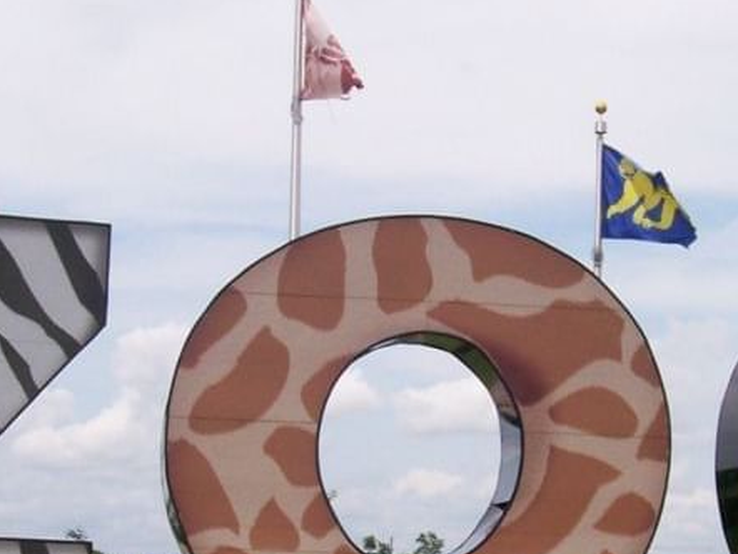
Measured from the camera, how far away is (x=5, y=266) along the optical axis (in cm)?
2084

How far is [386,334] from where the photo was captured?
20.4 m

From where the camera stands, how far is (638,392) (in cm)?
2091

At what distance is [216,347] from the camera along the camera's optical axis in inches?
788

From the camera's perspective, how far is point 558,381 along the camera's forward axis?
20722mm

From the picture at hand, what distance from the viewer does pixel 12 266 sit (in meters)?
20.8

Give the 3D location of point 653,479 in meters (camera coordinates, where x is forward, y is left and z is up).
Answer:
(20.87, -2.87, -2.04)

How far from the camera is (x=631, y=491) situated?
20760 mm

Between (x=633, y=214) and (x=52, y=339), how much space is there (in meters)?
7.01

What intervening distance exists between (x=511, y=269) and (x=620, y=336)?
132 cm

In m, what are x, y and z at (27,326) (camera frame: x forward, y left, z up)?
(20.72, 3.37, -0.49)

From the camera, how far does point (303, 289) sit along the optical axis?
66.7 ft

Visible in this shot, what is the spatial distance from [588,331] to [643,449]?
4.32 ft

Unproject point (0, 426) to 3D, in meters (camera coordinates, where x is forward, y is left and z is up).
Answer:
(20.53, 3.61, -1.47)

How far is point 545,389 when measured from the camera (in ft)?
67.8

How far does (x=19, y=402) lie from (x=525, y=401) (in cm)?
499

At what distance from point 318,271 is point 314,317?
470mm

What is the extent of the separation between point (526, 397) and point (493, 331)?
0.74 metres
